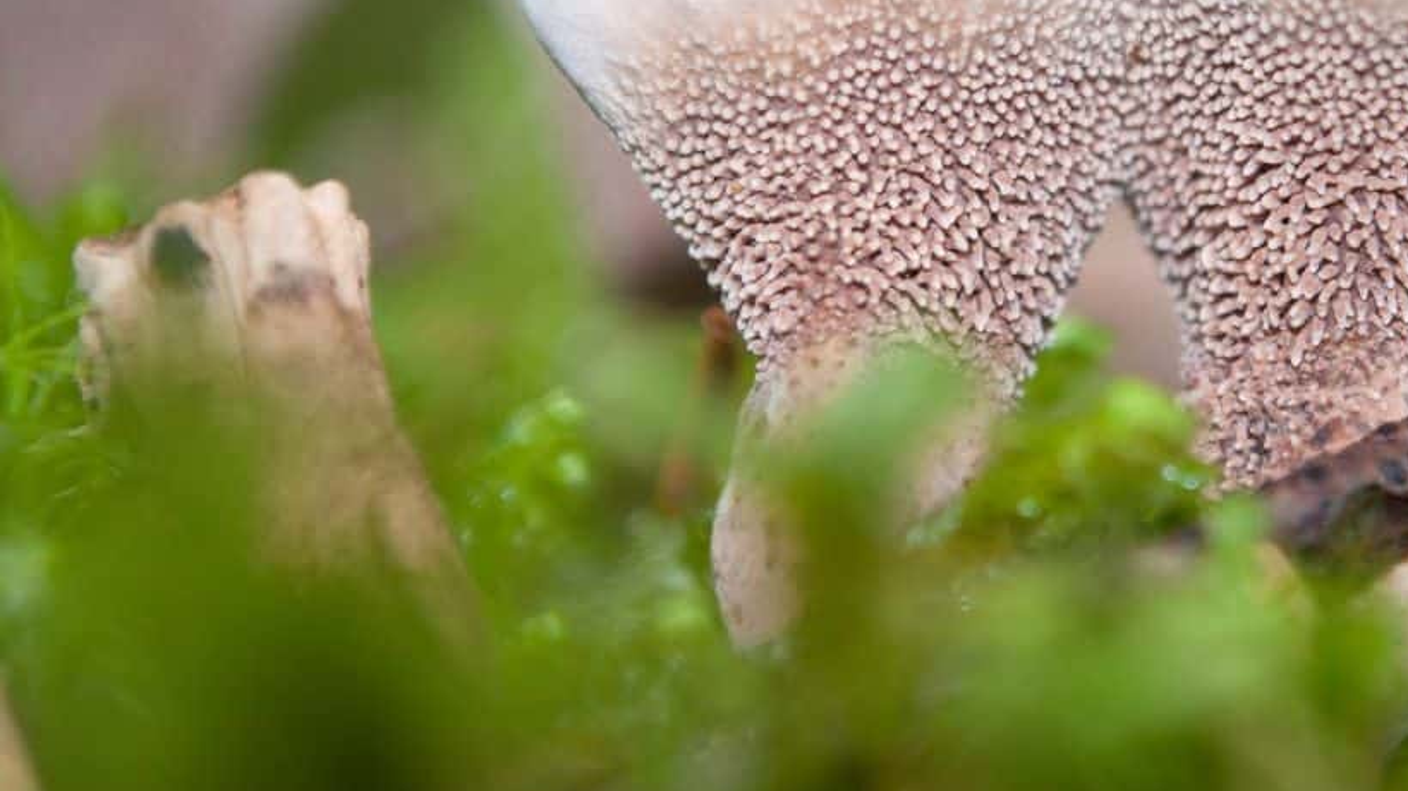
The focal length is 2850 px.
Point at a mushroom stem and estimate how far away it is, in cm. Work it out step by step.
Pixel: (763, 510)
Endpoints: (713, 572), (977, 366)
Span in pixels = √((977 − 713)² + (572 − 366)²) = 335 px
True span ≈ 1.5 cm
Distance = focal length × true span / span in pixels = 2850 × 1.5 / 335 = 12.8 cm
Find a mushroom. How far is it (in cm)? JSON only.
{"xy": [1213, 57], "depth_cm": 13.1}
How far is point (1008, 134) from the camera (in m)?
0.130
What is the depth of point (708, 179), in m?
0.131
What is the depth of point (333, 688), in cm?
9.5
